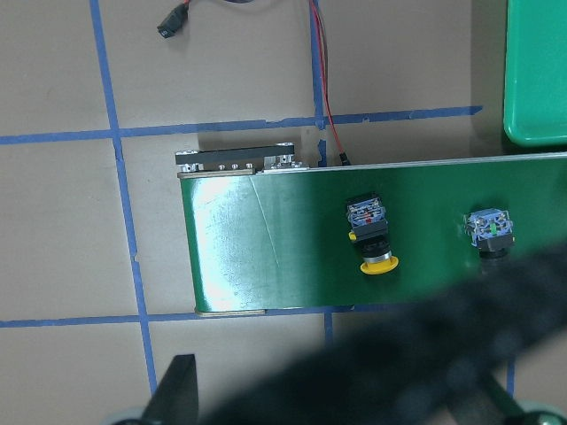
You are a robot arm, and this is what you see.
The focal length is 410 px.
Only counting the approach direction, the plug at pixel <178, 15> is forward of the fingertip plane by 30 cm.
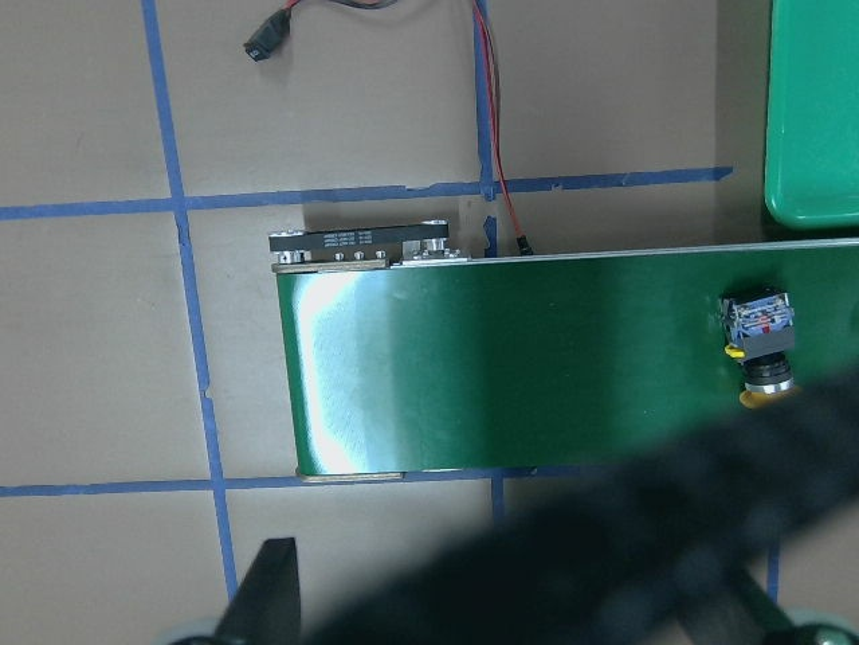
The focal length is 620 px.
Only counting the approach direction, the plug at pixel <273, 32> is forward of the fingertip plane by 30 cm.
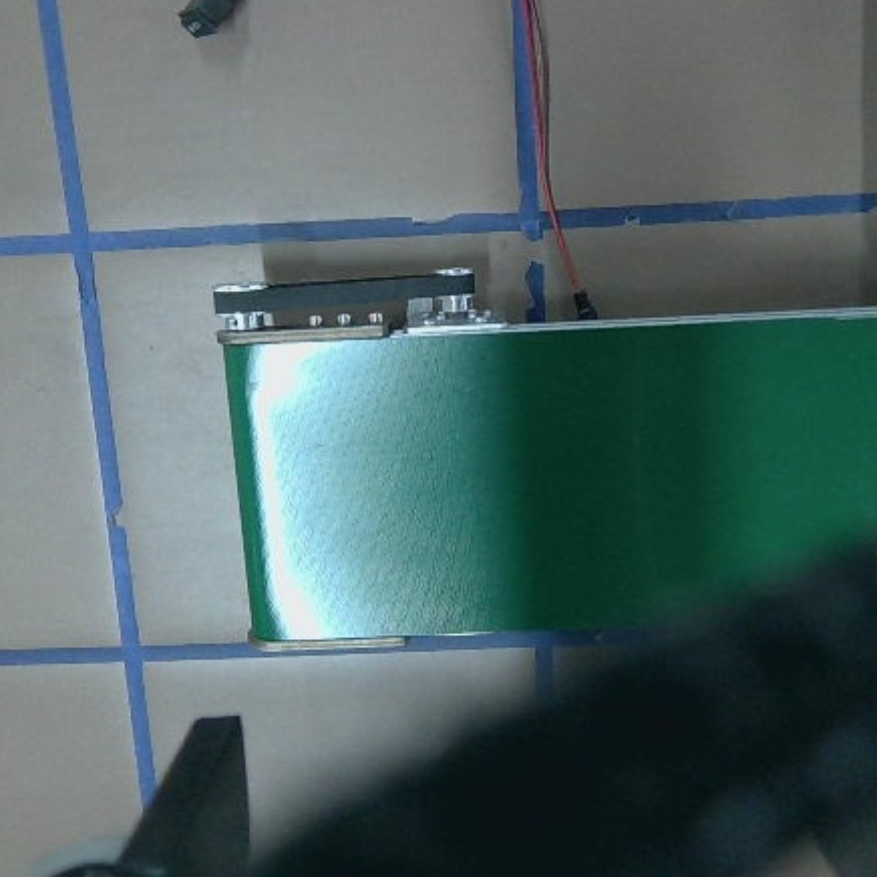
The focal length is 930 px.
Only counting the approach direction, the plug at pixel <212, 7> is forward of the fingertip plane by 32 cm.
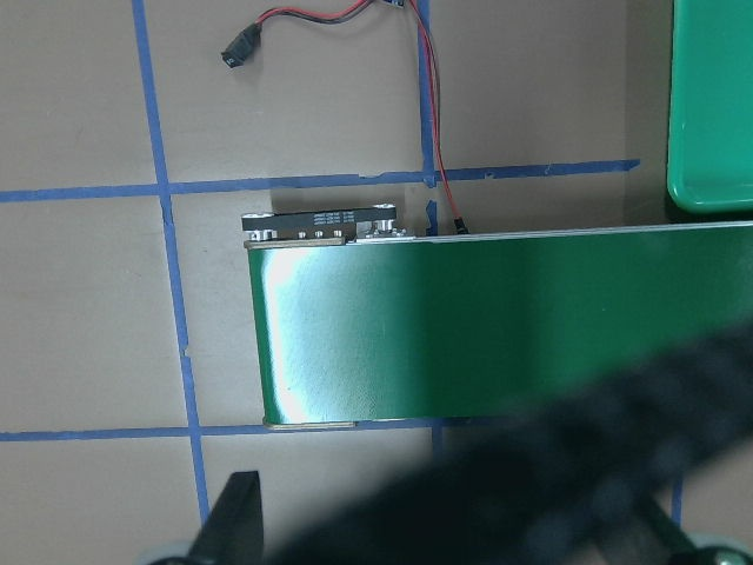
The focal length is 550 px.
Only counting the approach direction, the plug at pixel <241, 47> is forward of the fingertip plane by 31 cm.
